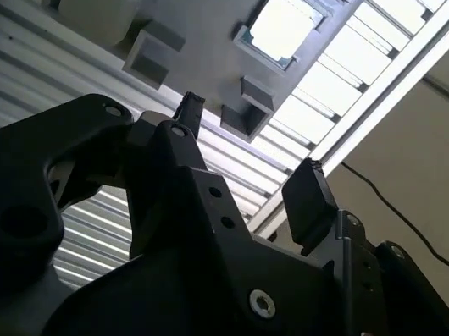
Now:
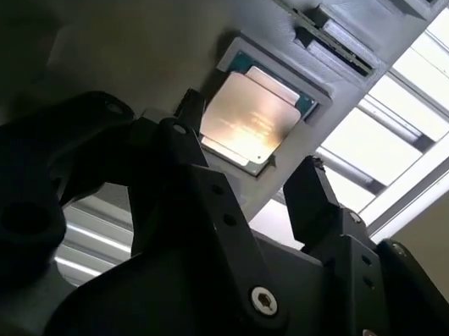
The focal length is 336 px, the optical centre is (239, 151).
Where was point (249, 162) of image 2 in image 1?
[280, 58]
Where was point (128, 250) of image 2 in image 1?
hidden
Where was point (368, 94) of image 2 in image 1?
[354, 14]
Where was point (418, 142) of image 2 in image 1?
[389, 54]
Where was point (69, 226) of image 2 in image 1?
hidden
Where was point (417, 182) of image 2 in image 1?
[389, 83]
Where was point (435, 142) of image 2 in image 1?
[399, 52]
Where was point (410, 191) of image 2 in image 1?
[384, 90]
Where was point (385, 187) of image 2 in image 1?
[368, 86]
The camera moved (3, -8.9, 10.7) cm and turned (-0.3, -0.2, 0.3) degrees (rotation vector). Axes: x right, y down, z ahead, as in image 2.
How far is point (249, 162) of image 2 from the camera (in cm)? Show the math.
Same point in image 1: (280, 58)
Lens distortion: small
Corrected for the turn = (280, 58) rotated by (0.3, 0.2, -0.3) degrees = (281, 56)
Disparity in y = 56 - 162 = -106 px
Pixels from centre = 56 - 151 = -95 px
Depth = (focal length * move down - pixels from centre * move ahead) / disparity = (336 * (-8.9) - (-95) * 10.7) / (-106) = (-2990.4 - (-1016.5)) / (-106) = -1973.9 / (-106) = 18.6 cm
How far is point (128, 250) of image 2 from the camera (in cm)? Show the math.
Same point in image 1: hidden, so can't triangulate
Estimated depth ~ 24.6 cm
